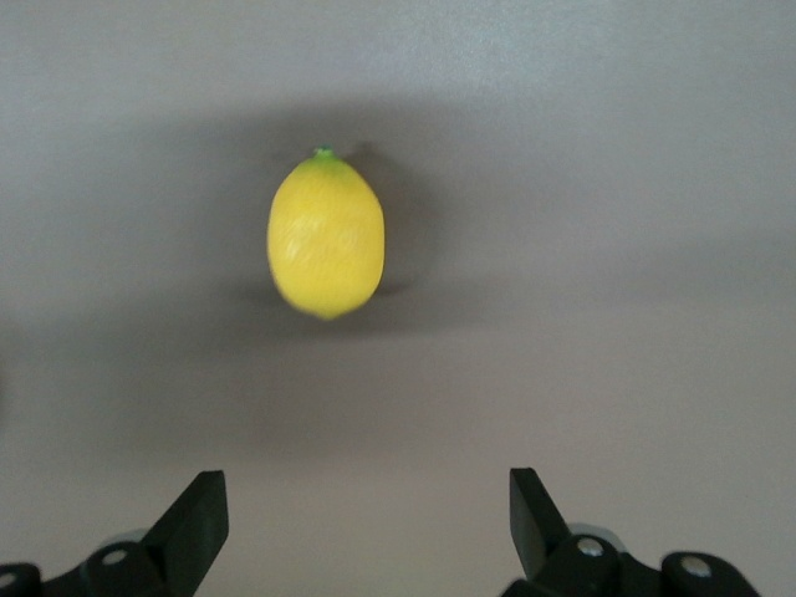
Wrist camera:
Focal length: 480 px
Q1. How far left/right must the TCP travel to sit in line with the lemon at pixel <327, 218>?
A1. left by 2.6 centimeters

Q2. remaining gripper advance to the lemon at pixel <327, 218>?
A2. approximately 9.4 centimeters

